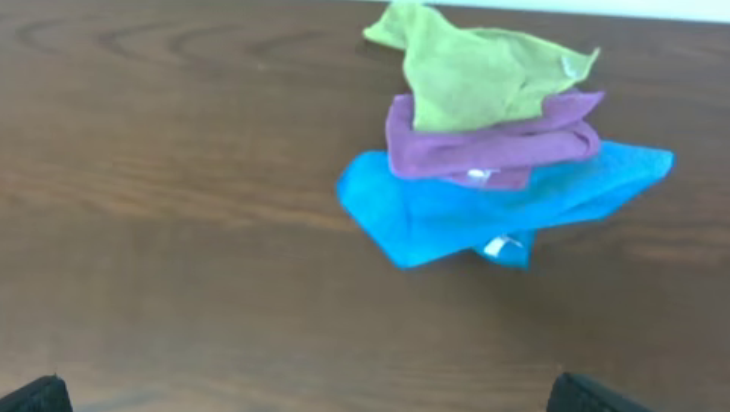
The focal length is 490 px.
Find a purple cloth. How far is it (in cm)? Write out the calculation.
Position in the image: (483, 158)
Opposite edges: (387, 143), (598, 139)
Span in pixels = sqrt((598 - 387)^2 + (143 - 139)^2) = 211 px
Real span: about 22.5 cm
Distance from the camera = focal length * real span / span in pixels = 490 * 22.5 / 211 = 52.3 cm
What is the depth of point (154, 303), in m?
0.484
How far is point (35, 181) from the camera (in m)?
0.545
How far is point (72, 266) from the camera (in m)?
0.502
